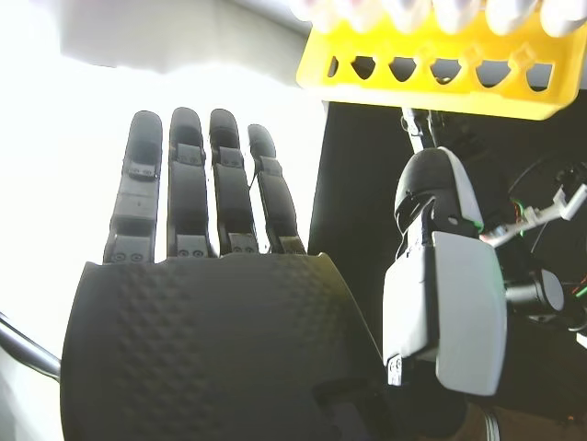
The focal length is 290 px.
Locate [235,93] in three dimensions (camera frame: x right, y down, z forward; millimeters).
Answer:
(-90, -198, 457)

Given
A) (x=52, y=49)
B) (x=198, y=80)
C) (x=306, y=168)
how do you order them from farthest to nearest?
1. (x=306, y=168)
2. (x=198, y=80)
3. (x=52, y=49)

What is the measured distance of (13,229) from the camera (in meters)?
0.316

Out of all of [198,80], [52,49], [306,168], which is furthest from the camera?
[306,168]

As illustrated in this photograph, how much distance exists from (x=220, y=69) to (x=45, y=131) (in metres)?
0.240

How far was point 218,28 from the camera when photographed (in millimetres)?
423

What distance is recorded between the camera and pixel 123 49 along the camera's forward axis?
0.355 m

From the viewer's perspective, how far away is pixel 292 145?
541mm

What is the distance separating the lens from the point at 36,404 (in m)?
0.352

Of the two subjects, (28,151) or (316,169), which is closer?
(28,151)

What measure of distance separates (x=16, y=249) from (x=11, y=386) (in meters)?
0.175

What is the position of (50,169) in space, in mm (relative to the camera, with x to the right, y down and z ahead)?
(-281, -59, 329)

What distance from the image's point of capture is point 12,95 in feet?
0.982

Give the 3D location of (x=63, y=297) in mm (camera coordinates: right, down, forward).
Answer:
(-289, 97, 353)

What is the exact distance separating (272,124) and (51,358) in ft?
1.496

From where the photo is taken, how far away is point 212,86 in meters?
0.432

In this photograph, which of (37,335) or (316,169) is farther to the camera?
(316,169)

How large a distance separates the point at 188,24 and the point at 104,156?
0.696 ft

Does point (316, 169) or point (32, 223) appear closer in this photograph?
point (32, 223)

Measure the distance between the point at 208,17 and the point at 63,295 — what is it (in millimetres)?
421

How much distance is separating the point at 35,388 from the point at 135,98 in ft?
1.281

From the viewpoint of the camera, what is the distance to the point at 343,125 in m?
0.605

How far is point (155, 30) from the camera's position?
37.3 cm
